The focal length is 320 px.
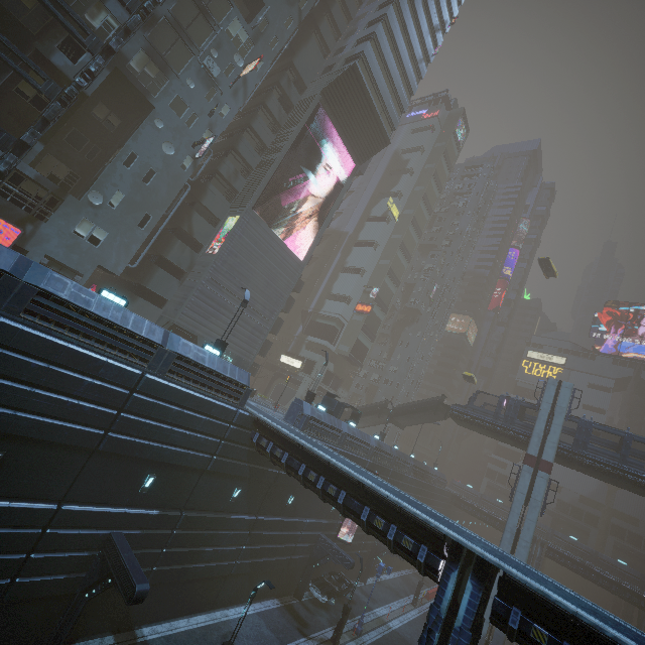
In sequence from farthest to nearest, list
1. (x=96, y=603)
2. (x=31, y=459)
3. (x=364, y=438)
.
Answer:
(x=364, y=438), (x=96, y=603), (x=31, y=459)

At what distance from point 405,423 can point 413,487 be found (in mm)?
7886

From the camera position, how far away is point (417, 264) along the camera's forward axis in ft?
253

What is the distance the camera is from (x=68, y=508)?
43.9 ft

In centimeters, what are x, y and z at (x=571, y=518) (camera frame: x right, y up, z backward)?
(5796, -4555, -7494)

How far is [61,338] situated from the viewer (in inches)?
494

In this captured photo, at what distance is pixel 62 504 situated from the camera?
13391 millimetres

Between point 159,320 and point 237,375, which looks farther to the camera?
point 159,320

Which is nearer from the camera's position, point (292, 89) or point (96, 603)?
point (96, 603)

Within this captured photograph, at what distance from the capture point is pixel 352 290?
56938mm

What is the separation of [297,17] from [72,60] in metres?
21.8

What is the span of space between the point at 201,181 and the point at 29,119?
37.5 feet

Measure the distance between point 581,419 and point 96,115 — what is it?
4990 centimetres

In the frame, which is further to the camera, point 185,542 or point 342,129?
point 342,129

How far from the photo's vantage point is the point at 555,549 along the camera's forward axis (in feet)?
149

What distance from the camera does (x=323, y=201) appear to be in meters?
40.9

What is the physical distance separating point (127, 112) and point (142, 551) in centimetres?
3103

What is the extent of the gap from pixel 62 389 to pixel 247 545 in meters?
16.2

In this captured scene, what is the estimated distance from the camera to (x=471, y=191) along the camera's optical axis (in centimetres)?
7988

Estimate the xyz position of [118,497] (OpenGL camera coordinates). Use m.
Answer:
(-9.48, -8.12, -14.98)

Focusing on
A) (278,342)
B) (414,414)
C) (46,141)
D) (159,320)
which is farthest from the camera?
(278,342)

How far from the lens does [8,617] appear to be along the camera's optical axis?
1273cm

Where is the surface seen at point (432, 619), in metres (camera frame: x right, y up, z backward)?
(3.85, -10.35, -11.25)
